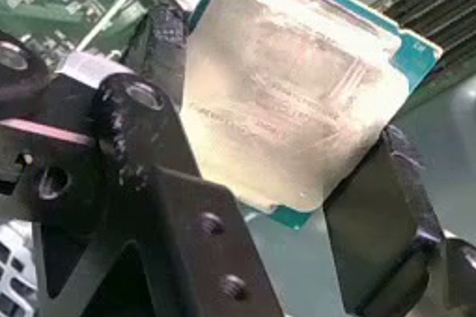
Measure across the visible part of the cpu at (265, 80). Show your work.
Actual size ≈ 4.2 cm
Opposite edges: (188, 37), (374, 143)
Size in pixels = √((374 − 188)² + (143 − 37)²) = 214 px
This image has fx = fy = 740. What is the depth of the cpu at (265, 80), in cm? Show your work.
Depth = focal length × actual size ÷ size in pixels = 740 × 4.2 ÷ 214 = 14.5 cm
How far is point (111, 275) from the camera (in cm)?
9.5
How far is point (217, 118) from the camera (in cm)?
14.7
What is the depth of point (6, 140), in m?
0.105
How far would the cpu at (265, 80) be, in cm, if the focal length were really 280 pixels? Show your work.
Depth = focal length × actual size ÷ size in pixels = 280 × 4.2 ÷ 214 = 5.5 cm
